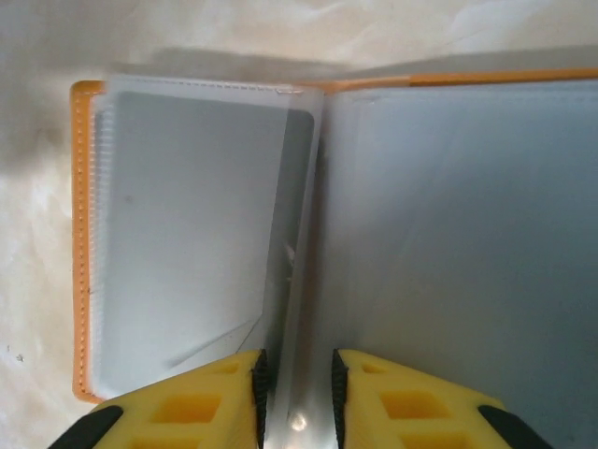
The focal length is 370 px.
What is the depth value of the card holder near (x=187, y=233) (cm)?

Close to 9.5 centimeters.

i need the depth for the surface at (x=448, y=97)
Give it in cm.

Depth: 7.6 centimeters.

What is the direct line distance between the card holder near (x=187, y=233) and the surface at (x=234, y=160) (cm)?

Approximately 2.3 centimeters.

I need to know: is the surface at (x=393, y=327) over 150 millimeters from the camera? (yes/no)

no

